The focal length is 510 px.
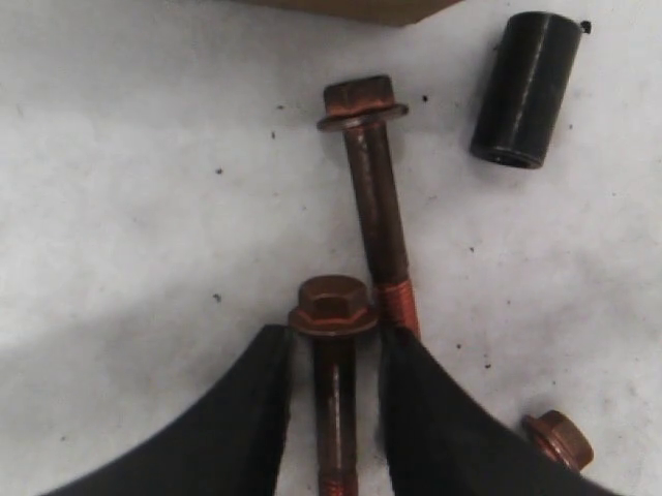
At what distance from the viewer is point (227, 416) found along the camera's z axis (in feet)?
0.253

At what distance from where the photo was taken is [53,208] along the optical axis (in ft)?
0.342

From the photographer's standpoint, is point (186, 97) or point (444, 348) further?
point (444, 348)

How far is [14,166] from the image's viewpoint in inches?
4.00

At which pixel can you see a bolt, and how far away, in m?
(333, 397), 0.116 m

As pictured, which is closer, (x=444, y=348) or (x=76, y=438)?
(x=76, y=438)

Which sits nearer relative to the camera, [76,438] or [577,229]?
[76,438]

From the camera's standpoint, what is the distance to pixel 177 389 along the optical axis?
4.56 inches

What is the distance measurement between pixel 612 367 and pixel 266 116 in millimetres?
123

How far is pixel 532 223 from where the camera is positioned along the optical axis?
0.138 meters

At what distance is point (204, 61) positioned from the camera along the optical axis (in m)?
0.109

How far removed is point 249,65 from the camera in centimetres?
11.2

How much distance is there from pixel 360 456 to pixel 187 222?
0.074 m

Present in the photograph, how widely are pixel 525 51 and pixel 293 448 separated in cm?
10.8

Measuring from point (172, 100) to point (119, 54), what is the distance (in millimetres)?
13

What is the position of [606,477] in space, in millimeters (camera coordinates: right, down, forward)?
(83, 76, 155)

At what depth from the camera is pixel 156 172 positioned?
109 mm

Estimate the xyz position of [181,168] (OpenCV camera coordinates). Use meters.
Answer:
(-0.032, -0.012, 0.110)
